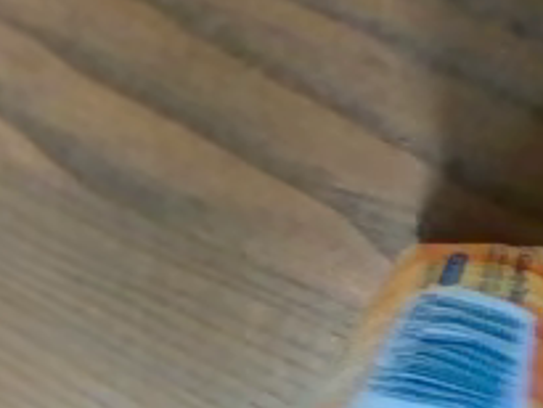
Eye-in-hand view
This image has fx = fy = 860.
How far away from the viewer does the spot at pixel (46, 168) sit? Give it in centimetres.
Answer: Somewhere near 16.9 centimetres.
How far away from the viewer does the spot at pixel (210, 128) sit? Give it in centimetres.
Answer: Somewhere near 14.9 centimetres.
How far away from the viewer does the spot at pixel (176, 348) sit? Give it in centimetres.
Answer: Somewhere near 16.4 centimetres.
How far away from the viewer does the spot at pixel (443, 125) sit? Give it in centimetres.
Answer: Somewhere near 12.9 centimetres.
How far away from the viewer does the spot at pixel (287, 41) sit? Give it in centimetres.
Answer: Somewhere near 13.8 centimetres.
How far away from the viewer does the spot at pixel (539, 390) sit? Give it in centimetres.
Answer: Somewhere near 9.0 centimetres.
